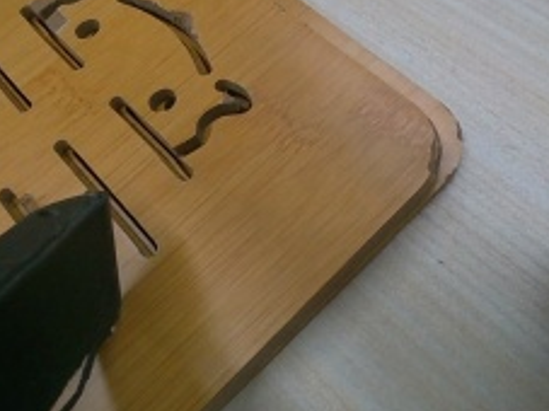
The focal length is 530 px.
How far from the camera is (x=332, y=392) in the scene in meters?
0.101

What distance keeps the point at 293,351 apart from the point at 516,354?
1.67 inches

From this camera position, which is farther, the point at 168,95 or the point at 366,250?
the point at 168,95

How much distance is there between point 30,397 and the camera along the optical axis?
0.066 meters

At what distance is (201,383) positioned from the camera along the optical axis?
97mm

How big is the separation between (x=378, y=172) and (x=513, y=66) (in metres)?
0.048

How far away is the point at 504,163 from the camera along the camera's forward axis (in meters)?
0.112

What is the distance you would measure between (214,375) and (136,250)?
0.029m

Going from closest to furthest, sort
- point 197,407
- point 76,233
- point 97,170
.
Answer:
point 76,233 → point 197,407 → point 97,170

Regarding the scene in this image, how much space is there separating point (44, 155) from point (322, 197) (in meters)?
0.063

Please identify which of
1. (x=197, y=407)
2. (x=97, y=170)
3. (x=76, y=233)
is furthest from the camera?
(x=97, y=170)

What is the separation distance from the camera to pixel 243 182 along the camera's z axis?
0.359 feet

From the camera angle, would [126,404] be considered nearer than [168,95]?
Yes

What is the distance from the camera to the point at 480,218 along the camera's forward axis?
108 millimetres

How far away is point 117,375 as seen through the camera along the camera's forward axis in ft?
0.309

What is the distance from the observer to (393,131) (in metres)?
0.107

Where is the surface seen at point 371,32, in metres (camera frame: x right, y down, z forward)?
(0.025, -0.044, 0.130)

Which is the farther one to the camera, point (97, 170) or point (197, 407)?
point (97, 170)

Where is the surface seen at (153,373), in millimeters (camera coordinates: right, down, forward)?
(-22, 30, 99)

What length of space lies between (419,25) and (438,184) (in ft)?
0.150

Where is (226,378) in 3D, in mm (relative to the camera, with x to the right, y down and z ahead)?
(-8, 31, 96)

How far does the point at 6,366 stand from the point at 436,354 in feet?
0.238

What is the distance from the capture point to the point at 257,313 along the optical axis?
99 millimetres
